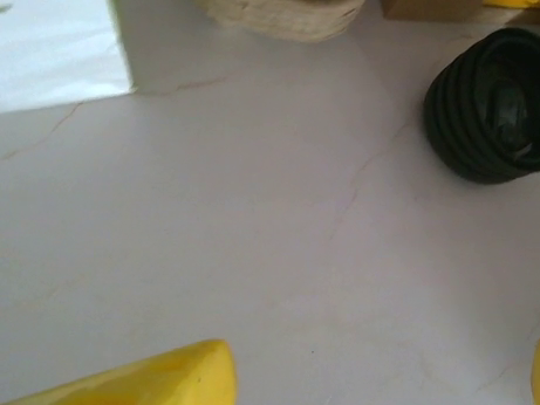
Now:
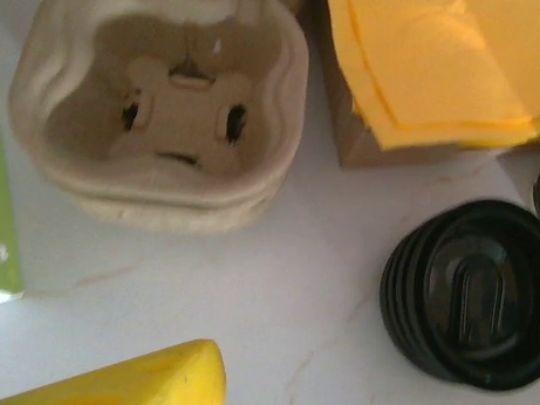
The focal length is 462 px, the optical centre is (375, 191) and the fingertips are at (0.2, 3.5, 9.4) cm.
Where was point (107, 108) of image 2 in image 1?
out of view
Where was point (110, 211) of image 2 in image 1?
[239, 1]
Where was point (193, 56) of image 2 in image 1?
out of view
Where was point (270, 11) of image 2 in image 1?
out of view
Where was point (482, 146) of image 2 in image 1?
[501, 5]
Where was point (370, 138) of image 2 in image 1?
out of view
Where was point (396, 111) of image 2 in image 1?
out of view
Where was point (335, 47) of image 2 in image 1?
out of view
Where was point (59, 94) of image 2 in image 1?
out of view
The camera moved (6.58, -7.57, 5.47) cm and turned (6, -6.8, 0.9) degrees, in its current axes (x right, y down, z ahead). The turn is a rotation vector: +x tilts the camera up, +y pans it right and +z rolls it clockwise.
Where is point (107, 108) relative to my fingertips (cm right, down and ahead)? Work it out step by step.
Same point in image 1: out of view, so can't triangulate
Depth ≈ 19.9 cm
Right of the camera ≈ -11.7 cm
Down from the camera ≈ -3.6 cm
Offset = (right, down, depth) - fingertips = (-11.7, -3.6, 19.9) - (0.2, 3.5, 9.4) = (-11.9, -7.1, 10.5) cm
Would the fingertips close on that exact spot? no
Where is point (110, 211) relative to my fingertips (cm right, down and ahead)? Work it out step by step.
Same point in image 1: (239, 1)
Lens distortion: small
Corrected for the turn = (239, 1) rotated by (-6, 6.8, -0.9) degrees = (298, 61)
Parallax in x = 298 - 110 = 188 px
Pixels from centre = 298 - 375 = -77 px
Depth = (focal length · move right - pixels from centre · move ahead) / parallax = (462 · 6.58 - (-77) · 5.47) / 188 = (3039.96 - (-421.19)) / 188 = 3461.15 / 188 = 18.4 cm
Right of the camera = (x - centre x) · depth / focal length = (110 - 375) · 18.4 / 462 = -10.6 cm
Down from the camera = (y - centre y) · depth / focal length = (211 - 191) · 18.4 / 462 = 0.8 cm
Offset = (right, down, depth) - fingertips = (-10.6, 0.8, 18.4) - (0.2, 3.5, 9.4) = (-10.8, -2.7, 9.0) cm
Would the fingertips close on that exact spot? no
